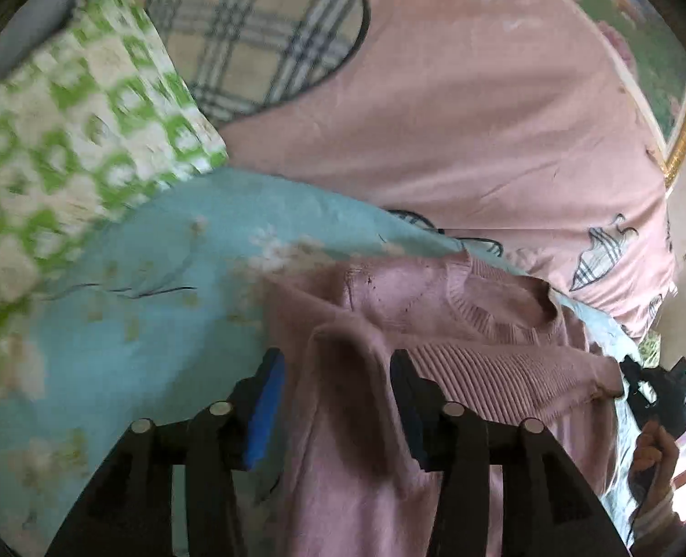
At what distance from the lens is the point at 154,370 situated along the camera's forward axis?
12.8 centimetres

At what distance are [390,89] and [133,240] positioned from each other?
22.4 cm

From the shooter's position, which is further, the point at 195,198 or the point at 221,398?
the point at 195,198

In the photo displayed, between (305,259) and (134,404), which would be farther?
(305,259)

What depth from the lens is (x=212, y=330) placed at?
154 millimetres

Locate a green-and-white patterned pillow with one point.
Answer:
(60,127)

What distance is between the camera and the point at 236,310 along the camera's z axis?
16.6 centimetres

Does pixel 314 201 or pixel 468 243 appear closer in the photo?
pixel 314 201

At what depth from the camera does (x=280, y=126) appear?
21.3 cm

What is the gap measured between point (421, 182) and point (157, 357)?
0.26 m

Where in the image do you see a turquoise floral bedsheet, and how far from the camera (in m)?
(129, 304), 0.137 m

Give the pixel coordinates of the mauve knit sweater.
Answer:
(434, 313)

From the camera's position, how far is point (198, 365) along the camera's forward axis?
141mm

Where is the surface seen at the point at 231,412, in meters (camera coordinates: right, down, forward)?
(-0.033, 0.040, 0.073)

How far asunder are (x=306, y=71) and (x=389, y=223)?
0.16m

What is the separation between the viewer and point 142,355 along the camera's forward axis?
128 mm

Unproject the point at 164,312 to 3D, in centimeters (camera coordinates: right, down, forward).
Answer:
(-10.9, 2.0, 14.5)

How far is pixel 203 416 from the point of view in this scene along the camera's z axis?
6.9 centimetres

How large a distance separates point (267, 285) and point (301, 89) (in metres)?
0.16

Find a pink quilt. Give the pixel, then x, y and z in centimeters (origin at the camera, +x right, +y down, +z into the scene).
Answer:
(457, 127), at (10.0, -13.2, 20.4)

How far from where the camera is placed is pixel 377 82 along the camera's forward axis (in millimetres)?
181
